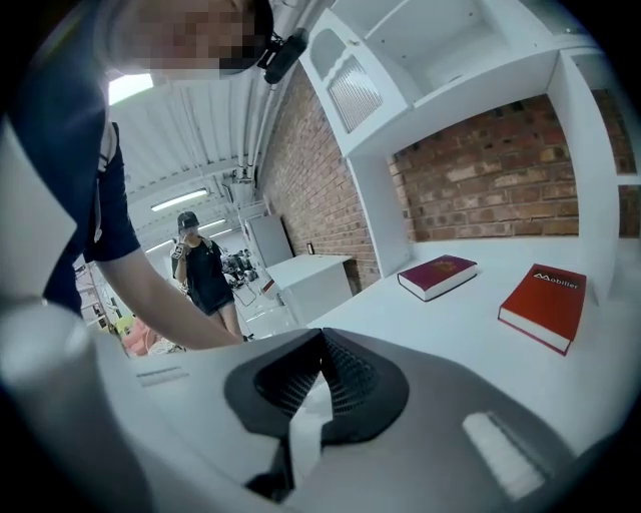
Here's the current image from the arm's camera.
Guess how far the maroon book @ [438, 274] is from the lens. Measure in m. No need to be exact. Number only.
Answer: 0.4
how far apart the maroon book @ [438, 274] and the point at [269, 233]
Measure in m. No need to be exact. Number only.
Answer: 2.4
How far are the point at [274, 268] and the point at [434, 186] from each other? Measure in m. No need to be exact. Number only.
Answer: 1.7
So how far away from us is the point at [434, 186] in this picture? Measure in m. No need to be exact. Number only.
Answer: 0.5
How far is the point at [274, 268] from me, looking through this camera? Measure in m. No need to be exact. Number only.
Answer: 1.8
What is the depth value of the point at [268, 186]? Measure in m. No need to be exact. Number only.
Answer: 2.6
